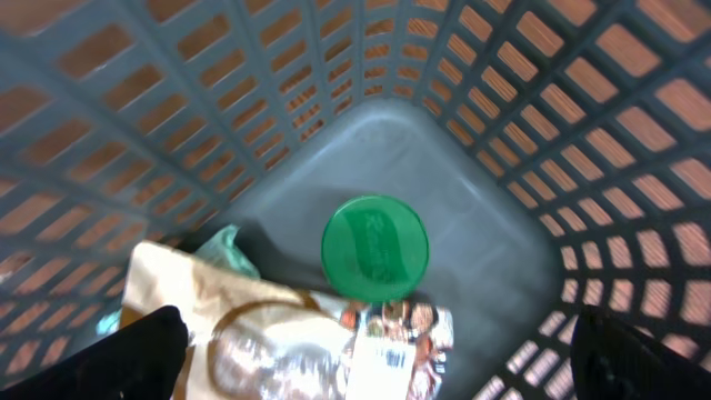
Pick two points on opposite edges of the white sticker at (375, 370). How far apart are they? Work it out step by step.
Physical size ≈ 3.9 cm
Endpoints: (353, 366), (411, 377)
Apparent size = √((411 − 353)² + (377 − 366)²) = 59 px
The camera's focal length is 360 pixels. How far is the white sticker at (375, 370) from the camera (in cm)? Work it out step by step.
Distance from the camera = focal length × physical size / apparent size = 360 × 3.9 / 59 = 23.8 cm
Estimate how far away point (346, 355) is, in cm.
24.1
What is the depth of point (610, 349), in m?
0.079
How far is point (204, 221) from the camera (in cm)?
27.8
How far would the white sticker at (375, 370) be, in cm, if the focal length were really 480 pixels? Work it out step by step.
Distance from the camera = focal length × physical size / apparent size = 480 × 3.9 / 59 = 31.7 cm
